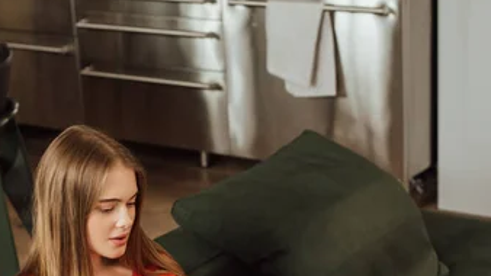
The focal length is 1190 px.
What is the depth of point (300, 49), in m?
4.281
